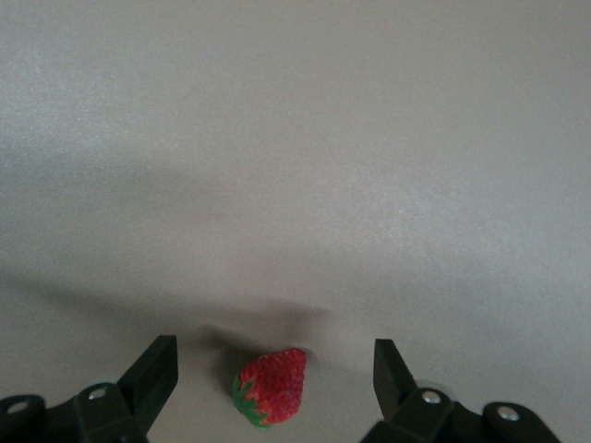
Quick one: in the hand's frame, is the small red strawberry up or down from the tool line, and how far? No need to be exact.
The gripper-frame vertical offset from the gripper line to the small red strawberry comes out to 1 cm down.
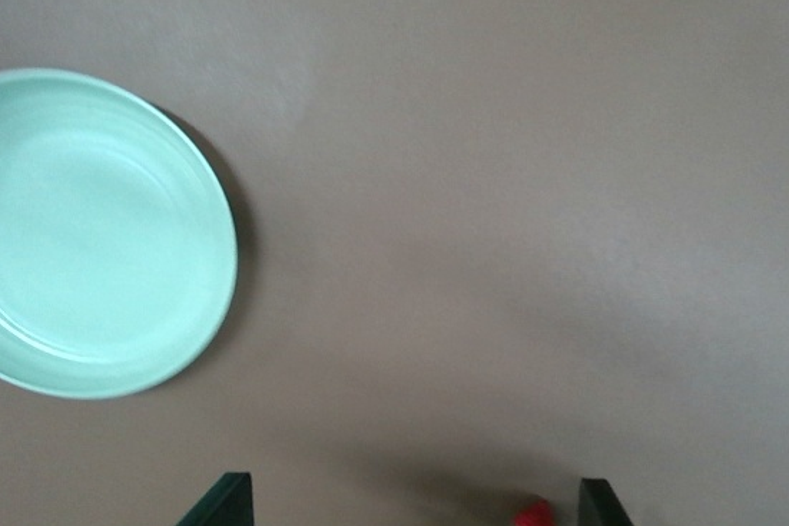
Quick one: in the hand's frame, is the pale mint-green plate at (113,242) up or down from the tool line, and how far? No need to be exact.
The gripper-frame vertical offset from the gripper line to the pale mint-green plate comes out to 8 cm up.
